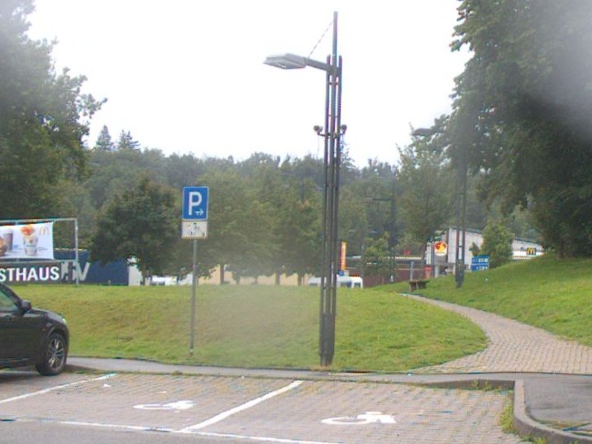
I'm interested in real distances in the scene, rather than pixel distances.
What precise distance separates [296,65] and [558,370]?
21.4ft

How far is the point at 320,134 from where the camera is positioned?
76.9 feet

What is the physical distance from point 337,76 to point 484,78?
21.5m

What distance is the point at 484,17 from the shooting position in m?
43.9

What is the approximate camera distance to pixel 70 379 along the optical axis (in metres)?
22.6

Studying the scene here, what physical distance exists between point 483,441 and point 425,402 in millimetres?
4071

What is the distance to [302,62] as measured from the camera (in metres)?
22.5

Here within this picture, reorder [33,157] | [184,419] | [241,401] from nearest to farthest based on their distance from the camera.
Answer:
[184,419] < [241,401] < [33,157]

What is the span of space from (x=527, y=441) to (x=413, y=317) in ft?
47.9

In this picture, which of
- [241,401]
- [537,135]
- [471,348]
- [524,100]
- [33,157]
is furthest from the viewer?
[33,157]

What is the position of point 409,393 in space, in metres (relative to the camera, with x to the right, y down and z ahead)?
(1.56, 2.25, 18.27)

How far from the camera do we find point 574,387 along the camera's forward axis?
17004mm

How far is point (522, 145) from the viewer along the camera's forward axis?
4898cm

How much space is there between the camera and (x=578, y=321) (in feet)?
93.7

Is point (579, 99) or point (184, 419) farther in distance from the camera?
point (579, 99)

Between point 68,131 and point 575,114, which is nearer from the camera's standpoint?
point 575,114

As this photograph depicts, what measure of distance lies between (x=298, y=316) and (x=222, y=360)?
363cm

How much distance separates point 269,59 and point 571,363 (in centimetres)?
685

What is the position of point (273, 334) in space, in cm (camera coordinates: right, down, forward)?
(-46, 218, 2734)

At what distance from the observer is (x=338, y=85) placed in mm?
23384

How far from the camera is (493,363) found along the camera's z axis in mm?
22259

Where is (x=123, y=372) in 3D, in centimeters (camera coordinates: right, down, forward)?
(-293, 246, 2321)

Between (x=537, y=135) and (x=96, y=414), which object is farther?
(x=537, y=135)
